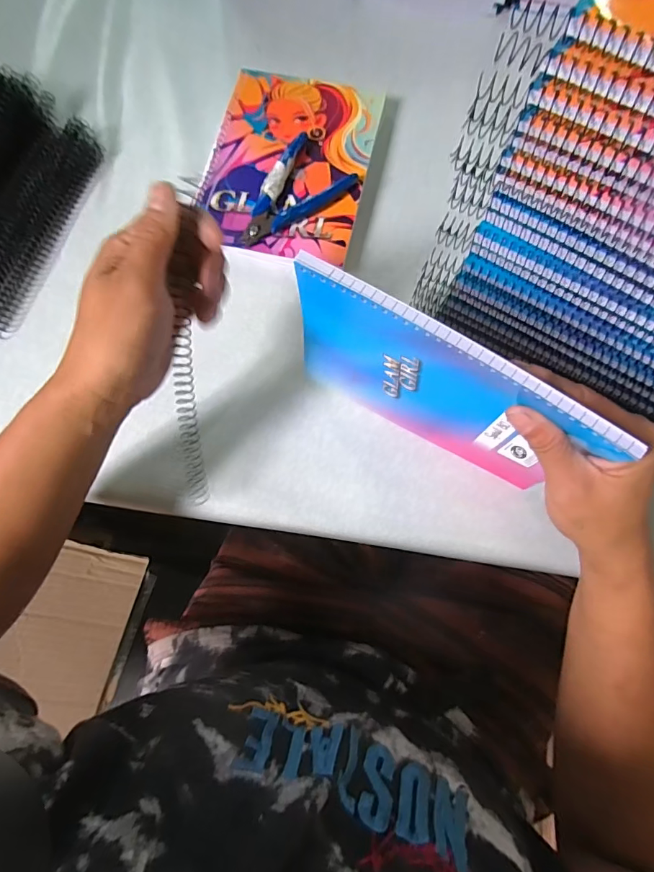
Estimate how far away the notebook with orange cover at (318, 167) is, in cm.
41.6
